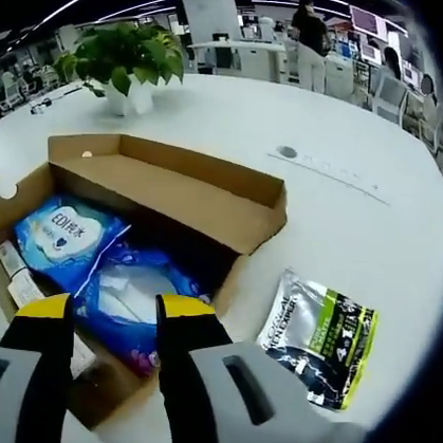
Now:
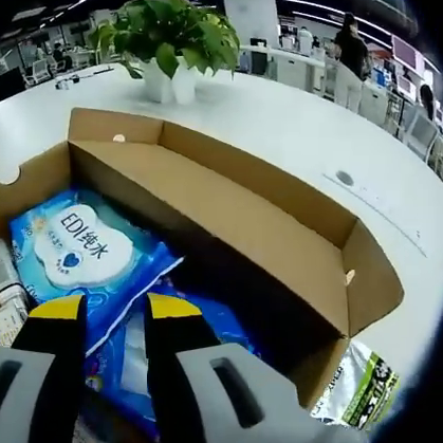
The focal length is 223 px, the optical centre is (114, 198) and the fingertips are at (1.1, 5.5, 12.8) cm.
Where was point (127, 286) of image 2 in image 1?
[97, 248]
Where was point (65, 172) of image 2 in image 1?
[50, 185]
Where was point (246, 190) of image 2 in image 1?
[191, 178]
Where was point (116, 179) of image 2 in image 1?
[87, 184]
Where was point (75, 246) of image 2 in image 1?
[63, 233]
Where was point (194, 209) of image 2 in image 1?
[145, 198]
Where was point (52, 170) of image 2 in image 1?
[40, 185]
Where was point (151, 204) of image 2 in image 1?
[113, 198]
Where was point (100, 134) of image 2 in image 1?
[72, 153]
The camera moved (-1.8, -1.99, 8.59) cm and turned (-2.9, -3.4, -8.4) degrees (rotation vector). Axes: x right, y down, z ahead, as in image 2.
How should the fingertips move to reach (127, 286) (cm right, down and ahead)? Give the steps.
Match in image 1: (97, 248)
Lens distortion: small
Without the rotation = (97, 248) rotated by (2.9, 3.4, 8.4) degrees = (104, 234)
Disparity in y = 234 - 286 = -52 px
Pixels from centre = 234 - 198 = 36 px
Depth = (focal length * move down - pixels from centre * move ahead) / disparity = (223 * (-1.99) - 36 * 8.59) / (-52) = (-443.77 - 309.24) / (-52) = -753.01 / (-52) = 14.5 cm
Right of the camera ≈ 0.9 cm
Down from the camera ≈ 6.1 cm
From the fingertips = (right, down, depth) - fingertips = (0.9, 6.1, 14.5) - (1.1, 5.5, 12.8) = (-0.2, 0.6, 1.7) cm
Is that point where the fingertips would close? no
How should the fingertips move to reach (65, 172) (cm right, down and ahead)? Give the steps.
Match in image 1: (50, 185)
Lens distortion: small
Without the rotation = (50, 185) rotated by (2.9, 3.4, 8.4) degrees = (67, 166)
Disparity in y = 166 - 172 = -6 px, too small to triangulate
Depth ≈ 25.2 cm
Right of the camera ≈ -5.7 cm
Down from the camera ≈ -2.9 cm
From the fingertips = (right, down, depth) - fingertips = (-5.7, -2.9, 25.2) - (1.1, 5.5, 12.8) = (-6.8, -8.4, 12.4) cm
Is that point where the fingertips would close? no
